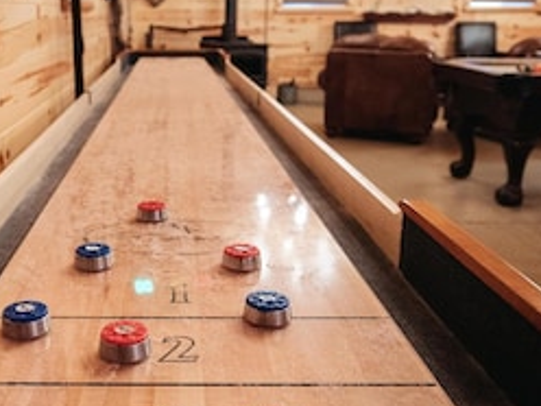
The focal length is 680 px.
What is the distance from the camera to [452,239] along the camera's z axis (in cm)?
113

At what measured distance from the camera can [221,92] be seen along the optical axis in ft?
10.8

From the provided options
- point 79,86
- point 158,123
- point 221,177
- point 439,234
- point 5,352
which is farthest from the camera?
point 79,86

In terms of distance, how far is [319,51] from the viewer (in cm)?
1074

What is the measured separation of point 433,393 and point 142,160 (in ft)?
3.93

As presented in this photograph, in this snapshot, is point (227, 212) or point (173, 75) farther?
point (173, 75)

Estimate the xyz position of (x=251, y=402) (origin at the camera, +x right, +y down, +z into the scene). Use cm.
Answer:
(-2, 22, 76)

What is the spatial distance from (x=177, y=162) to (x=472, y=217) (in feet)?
11.3

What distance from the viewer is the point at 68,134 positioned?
7.71ft

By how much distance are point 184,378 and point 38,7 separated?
2683 mm

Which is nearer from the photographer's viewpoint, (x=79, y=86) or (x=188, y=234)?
(x=188, y=234)

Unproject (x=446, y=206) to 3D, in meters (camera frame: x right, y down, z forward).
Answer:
(1.23, 0.03, 5.12)

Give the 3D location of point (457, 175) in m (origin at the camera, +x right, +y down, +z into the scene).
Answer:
(1.51, -0.22, 5.95)

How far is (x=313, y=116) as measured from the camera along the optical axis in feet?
29.7

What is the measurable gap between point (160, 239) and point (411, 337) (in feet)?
1.54

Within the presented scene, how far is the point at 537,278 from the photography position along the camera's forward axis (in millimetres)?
3742

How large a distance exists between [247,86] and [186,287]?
2.63m

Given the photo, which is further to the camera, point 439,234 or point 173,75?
point 173,75

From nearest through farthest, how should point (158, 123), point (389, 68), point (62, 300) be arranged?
point (62, 300)
point (158, 123)
point (389, 68)

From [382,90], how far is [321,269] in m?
6.20

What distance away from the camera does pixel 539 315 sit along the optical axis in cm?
89

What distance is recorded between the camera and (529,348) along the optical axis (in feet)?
2.98

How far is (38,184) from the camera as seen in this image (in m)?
1.75
